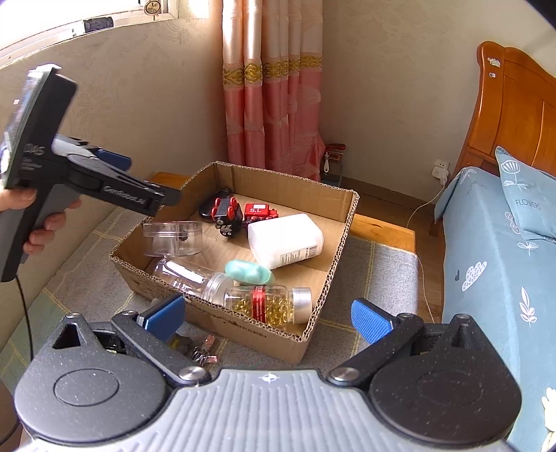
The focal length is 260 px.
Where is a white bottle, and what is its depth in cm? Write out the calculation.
Pixel: (282, 240)
Edge pixels: (280, 217), (292, 262)
Apparent size = √((292 − 280)² + (262 − 217)²) = 47 px
Real size ≈ 6.3 cm
Distance = focal length × real size ÷ apparent size = 260 × 6.3 ÷ 47 = 34.9 cm
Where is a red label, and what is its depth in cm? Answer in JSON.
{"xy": [259, 292], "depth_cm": 26.7}
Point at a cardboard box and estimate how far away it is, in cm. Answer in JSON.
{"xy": [330, 206], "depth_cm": 39.6}
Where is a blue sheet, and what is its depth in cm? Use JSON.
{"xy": [477, 280], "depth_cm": 57.2}
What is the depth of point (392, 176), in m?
1.264
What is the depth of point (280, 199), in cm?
42.7
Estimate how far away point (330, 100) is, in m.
1.120
